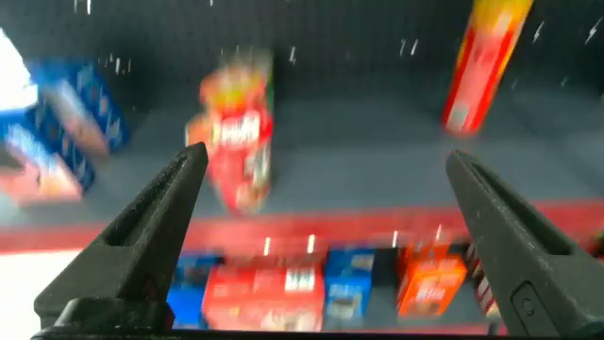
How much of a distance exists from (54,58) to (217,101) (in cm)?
36.9

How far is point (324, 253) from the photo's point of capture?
0.678 meters

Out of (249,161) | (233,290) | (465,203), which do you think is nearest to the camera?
(465,203)

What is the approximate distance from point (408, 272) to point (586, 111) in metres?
0.427

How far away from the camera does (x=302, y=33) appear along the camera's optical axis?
0.527 metres

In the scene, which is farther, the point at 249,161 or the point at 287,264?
the point at 287,264

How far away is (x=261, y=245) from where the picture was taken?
0.409 m

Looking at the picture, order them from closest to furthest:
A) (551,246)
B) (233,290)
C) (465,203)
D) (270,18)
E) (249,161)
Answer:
(551,246) < (465,203) < (249,161) < (270,18) < (233,290)

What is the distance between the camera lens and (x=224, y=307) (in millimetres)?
597

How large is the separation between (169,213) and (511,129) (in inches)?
22.96

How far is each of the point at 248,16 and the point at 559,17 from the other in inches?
20.55

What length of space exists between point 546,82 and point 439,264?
1.356 ft

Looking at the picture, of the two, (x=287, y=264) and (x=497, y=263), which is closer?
(x=497, y=263)

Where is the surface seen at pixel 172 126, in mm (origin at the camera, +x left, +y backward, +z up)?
(229, -561, 85)

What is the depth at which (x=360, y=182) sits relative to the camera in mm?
439

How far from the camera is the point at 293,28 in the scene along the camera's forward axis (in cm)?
52.2

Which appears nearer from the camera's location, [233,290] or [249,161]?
[249,161]

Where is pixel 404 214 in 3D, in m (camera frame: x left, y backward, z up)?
(-0.133, -0.399, -0.053)

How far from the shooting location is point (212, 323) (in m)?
0.633

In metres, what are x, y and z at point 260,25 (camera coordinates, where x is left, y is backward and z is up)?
(0.067, -0.518, 0.244)

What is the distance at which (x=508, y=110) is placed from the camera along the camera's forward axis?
1.834ft

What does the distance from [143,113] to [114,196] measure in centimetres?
20.9

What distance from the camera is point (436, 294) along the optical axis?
2.126 ft
